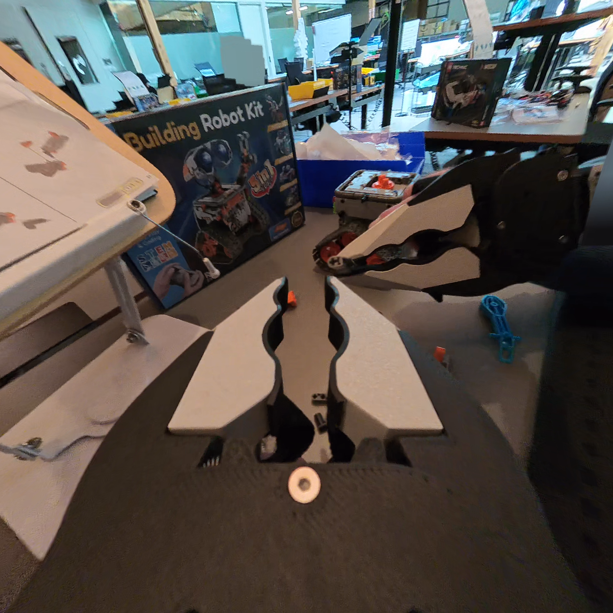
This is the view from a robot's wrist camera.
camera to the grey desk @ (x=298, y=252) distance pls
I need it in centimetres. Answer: approximately 46.6 cm
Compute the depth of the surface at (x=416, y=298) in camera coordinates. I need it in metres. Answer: approximately 0.348 m
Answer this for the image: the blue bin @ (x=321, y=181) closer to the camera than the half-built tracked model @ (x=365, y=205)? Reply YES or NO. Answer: NO
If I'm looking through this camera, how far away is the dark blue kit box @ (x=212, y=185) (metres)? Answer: approximately 0.364 m
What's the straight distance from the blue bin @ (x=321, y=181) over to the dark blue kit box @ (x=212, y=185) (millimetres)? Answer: approximately 259 mm
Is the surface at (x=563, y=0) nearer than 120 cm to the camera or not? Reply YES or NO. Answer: NO
